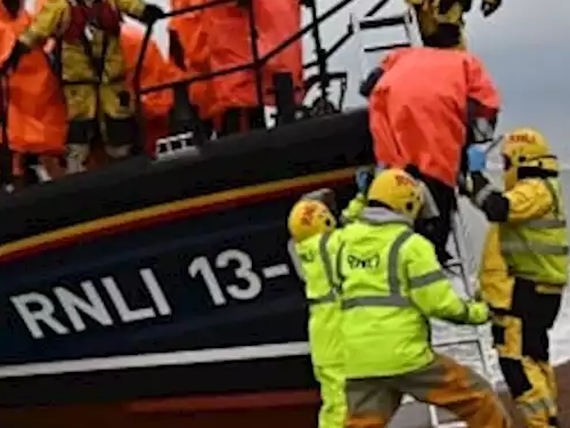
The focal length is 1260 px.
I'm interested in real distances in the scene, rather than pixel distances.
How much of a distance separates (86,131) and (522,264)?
279cm

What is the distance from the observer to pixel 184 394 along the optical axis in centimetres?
706

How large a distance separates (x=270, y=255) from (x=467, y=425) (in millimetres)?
1907

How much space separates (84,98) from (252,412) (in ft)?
6.41

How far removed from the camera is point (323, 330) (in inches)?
206

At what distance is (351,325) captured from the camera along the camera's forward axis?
479 centimetres

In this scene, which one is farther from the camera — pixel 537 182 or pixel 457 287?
pixel 457 287

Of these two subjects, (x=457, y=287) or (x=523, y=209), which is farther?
(x=457, y=287)

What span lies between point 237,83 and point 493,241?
2.04 m

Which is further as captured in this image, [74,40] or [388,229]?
[74,40]

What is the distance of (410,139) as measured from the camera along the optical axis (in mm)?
5360

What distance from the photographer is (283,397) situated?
6.94 meters

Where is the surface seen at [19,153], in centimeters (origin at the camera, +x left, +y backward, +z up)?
(147, -724, 34)

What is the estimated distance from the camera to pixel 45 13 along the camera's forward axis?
6705 mm

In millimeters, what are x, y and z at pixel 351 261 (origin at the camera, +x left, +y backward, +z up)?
(-255, -4804, -182)

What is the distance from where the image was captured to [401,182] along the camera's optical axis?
481cm

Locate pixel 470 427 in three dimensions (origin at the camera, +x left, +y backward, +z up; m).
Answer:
(-0.73, -4.91, -0.84)

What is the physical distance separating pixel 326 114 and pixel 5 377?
8.31 ft

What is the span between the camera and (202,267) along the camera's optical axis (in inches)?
260

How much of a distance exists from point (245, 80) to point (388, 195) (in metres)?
2.28

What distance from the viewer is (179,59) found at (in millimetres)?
7332
